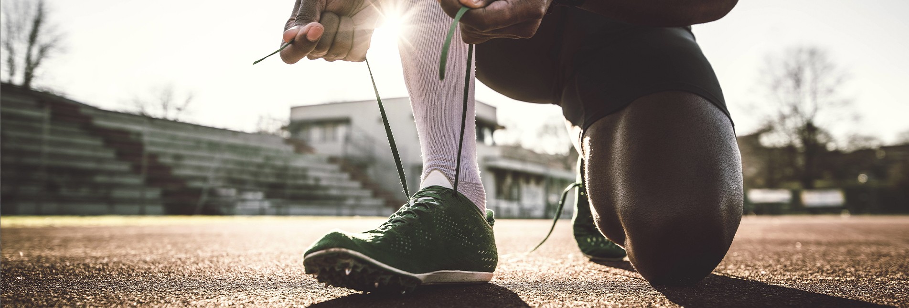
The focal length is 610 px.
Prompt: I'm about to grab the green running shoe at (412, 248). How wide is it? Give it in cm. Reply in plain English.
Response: Looks like 10.7 centimetres.

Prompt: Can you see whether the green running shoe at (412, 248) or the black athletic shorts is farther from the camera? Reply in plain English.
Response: The black athletic shorts sits farther back.

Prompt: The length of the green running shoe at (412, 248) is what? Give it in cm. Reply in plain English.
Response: Roughly 25.6 centimetres at its longest.

